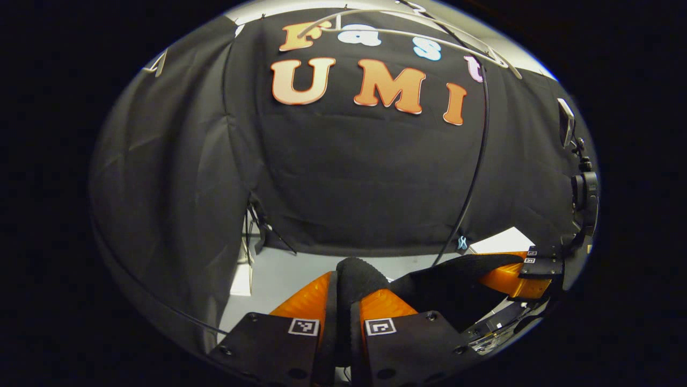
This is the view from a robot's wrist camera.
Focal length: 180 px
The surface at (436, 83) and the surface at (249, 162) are 106.4 centimeters apart.
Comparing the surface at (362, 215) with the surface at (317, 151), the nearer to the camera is the surface at (317, 151).
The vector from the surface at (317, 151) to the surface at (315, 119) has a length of 16.8 centimeters.
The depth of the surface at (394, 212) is 89.5 centimeters.
